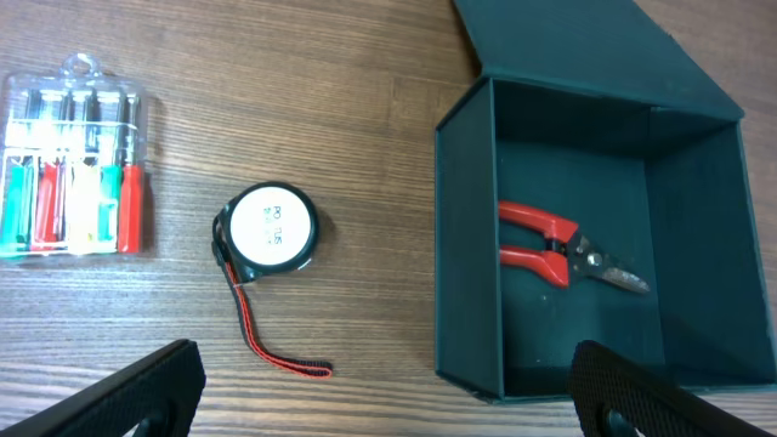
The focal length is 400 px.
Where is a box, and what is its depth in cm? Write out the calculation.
Location: (589, 131)
Edge pixels: (436, 201), (750, 201)
Size in pixels = 750 − 436 = 314 px
True size ≈ 21.1 cm
Distance = focal length × true size ÷ size in pixels = 400 × 21.1 ÷ 314 = 26.9 cm
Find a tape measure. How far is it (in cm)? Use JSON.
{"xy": [265, 223], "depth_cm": 22.3}
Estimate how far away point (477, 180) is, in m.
0.23
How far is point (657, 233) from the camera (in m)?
0.33
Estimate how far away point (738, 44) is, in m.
0.41
